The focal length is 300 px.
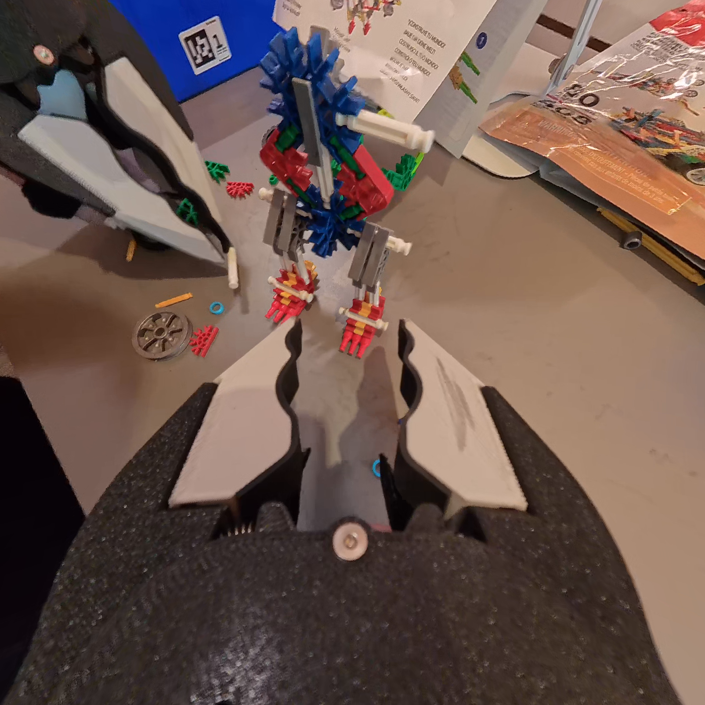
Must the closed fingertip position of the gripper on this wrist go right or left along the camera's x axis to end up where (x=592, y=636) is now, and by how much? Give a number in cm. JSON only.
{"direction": "right", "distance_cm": 3.3}

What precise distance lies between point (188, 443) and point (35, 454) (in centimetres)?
21.3

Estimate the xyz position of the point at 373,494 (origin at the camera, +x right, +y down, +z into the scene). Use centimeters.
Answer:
(1.2, 8.1, 16.9)

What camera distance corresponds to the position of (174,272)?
0.745 feet

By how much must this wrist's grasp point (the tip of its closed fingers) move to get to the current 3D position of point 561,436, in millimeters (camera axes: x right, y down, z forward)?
(124, 65, 24)

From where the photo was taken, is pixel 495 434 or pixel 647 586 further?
pixel 647 586

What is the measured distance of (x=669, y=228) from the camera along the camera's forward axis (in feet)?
0.649

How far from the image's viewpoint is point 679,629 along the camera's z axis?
5.65 inches

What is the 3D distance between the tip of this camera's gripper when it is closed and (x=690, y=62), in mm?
428

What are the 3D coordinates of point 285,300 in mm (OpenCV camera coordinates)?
(-45, -35, 201)

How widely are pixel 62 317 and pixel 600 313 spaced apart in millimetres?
382

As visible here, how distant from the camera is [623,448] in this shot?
6.80 inches

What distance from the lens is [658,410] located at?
179 millimetres

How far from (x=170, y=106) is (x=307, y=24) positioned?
0.094 metres

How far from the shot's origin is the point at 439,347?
0.111 metres

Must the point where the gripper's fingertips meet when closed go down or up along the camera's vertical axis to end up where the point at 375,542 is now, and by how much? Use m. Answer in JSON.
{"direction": "down", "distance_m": 0.048}

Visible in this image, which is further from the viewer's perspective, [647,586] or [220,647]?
[647,586]

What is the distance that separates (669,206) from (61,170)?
14.11 inches

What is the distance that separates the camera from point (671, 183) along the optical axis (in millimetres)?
214

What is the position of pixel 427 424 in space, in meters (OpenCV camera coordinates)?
(0.020, 0.019, 0.079)

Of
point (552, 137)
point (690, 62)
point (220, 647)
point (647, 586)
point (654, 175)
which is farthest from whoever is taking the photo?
point (690, 62)

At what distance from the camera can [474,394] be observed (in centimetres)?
8.9

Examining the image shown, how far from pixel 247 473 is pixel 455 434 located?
5.2cm

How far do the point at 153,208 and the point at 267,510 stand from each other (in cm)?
18.4

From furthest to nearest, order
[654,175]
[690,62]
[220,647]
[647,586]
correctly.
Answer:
[690,62] → [654,175] → [647,586] → [220,647]

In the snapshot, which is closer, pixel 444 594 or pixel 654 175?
pixel 444 594

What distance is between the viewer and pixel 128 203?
0.159 m
